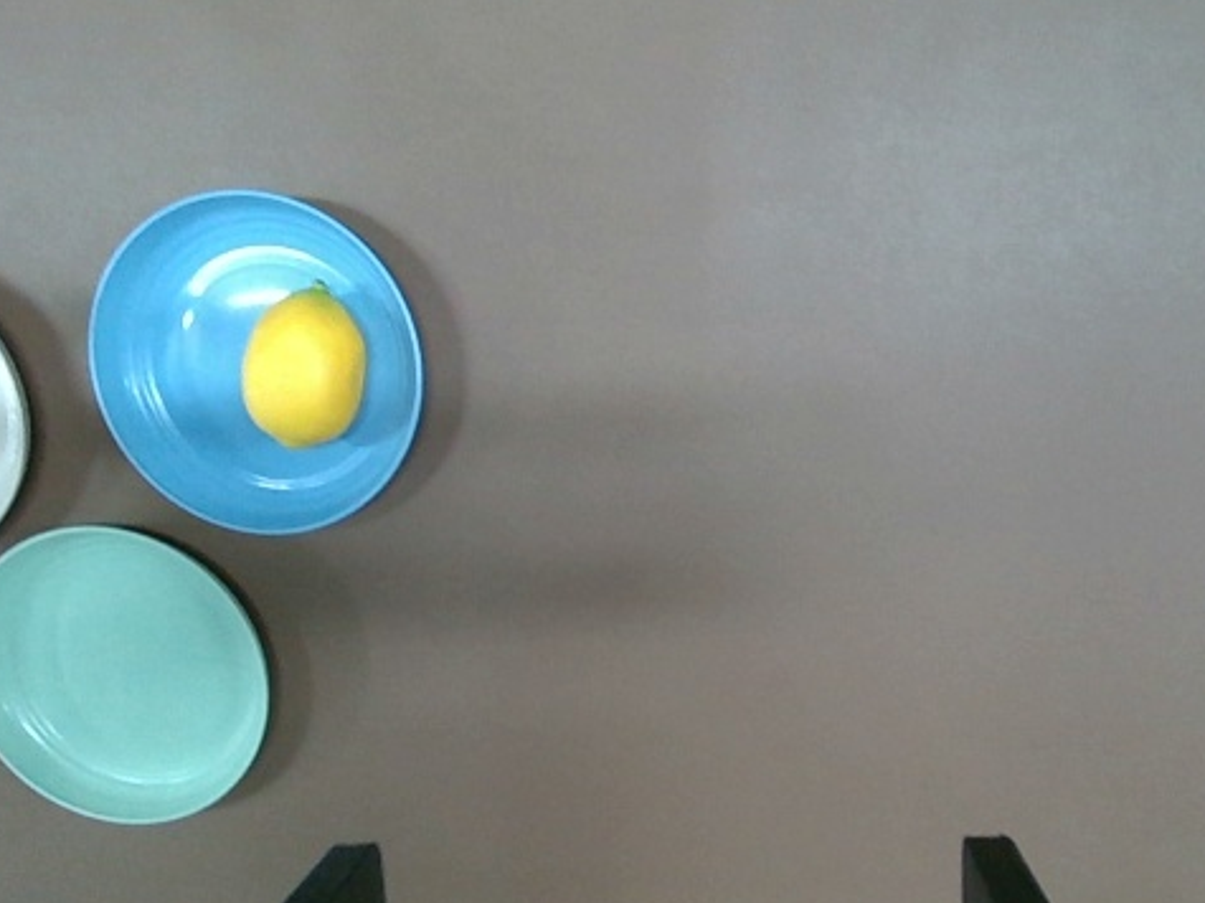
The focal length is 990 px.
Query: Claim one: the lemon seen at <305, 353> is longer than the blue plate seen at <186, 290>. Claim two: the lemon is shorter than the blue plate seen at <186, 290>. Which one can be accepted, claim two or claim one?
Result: Claim two
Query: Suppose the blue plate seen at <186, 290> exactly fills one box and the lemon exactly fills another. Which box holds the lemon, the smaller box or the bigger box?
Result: The smaller box
